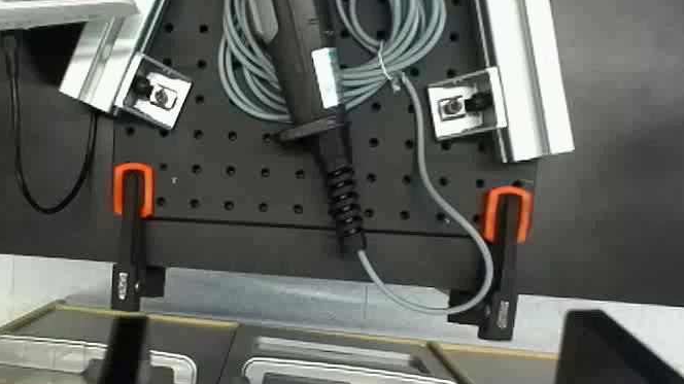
closer one (the spot at (198, 286), the spot at (252, 84)): spot at (252, 84)
depth at the spot at (236, 217) (inches): 26
camera depth of the spot at (2, 161) (inches): 26
camera depth of the spot at (203, 84) (inches): 26
which farther the spot at (100, 270) or the spot at (175, 114): spot at (100, 270)
